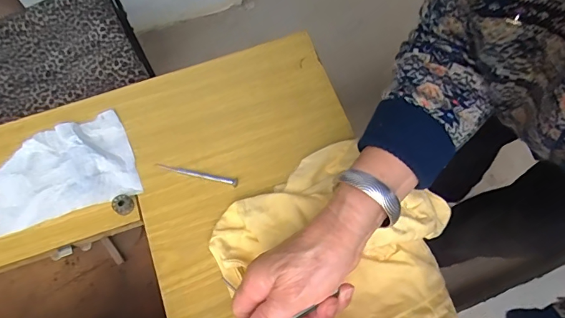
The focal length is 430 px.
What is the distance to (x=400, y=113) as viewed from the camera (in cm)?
36.4

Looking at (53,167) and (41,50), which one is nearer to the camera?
(53,167)

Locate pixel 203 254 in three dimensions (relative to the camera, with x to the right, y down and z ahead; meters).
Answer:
(-0.083, 0.101, 0.453)

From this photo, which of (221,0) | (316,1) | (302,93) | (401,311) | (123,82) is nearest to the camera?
(401,311)

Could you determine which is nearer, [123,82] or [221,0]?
[123,82]

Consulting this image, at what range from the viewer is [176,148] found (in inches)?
19.64

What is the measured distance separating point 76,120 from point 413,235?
40.5 cm

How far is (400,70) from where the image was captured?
1.256ft

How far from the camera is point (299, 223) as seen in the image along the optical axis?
423 mm

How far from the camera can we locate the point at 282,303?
12.57 inches

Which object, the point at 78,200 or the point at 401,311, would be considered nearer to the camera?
the point at 401,311

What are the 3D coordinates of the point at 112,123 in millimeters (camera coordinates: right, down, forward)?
(-200, -42, 507)

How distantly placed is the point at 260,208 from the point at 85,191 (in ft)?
0.633

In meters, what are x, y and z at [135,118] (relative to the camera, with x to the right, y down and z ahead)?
(-0.176, -0.049, 0.514)

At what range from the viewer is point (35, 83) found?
2.970 feet

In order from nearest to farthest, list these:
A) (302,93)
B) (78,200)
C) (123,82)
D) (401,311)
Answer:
(401,311), (78,200), (302,93), (123,82)

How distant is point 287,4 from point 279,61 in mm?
1104

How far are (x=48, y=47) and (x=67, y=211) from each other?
0.635 meters

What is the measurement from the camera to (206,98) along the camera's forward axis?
1.718ft

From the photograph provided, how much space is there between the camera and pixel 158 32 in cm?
139.0

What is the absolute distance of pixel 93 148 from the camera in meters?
0.493

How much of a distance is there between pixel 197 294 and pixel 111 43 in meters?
0.659

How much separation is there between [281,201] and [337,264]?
5.12 inches
